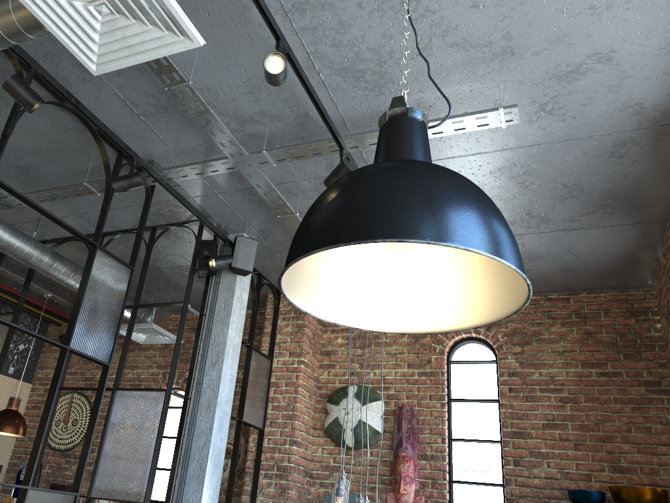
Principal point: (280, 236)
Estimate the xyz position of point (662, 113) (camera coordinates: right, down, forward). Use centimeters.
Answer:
(180, -58, 272)

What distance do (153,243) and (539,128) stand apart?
9.02ft

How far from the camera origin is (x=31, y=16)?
2.10 m

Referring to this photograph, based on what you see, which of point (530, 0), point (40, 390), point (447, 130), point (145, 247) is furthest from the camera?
point (40, 390)

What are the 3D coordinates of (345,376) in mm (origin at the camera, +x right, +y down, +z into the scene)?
(581, 1231, 5087)

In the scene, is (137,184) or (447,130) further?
(137,184)

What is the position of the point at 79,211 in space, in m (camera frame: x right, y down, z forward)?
(-1.51, -0.19, 4.33)

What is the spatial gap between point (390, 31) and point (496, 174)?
1.26m

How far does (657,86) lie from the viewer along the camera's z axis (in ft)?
8.46

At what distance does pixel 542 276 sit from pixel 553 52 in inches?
95.0

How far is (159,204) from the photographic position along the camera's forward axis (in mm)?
4082

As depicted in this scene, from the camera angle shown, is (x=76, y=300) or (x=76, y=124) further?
(x=76, y=124)

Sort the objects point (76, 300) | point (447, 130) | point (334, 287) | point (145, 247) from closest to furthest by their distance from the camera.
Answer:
point (334, 287) < point (447, 130) < point (76, 300) < point (145, 247)

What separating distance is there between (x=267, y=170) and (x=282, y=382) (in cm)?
215

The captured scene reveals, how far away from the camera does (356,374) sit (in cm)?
505

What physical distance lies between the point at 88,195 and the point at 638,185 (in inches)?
131

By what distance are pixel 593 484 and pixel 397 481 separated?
52.9 inches

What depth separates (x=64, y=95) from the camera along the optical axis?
285cm

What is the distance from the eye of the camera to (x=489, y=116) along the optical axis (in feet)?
8.77

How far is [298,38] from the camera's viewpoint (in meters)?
2.56

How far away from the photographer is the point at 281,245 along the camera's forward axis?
4.47 m

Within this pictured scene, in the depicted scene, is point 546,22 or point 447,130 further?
point 447,130

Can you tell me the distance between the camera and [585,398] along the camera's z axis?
167 inches
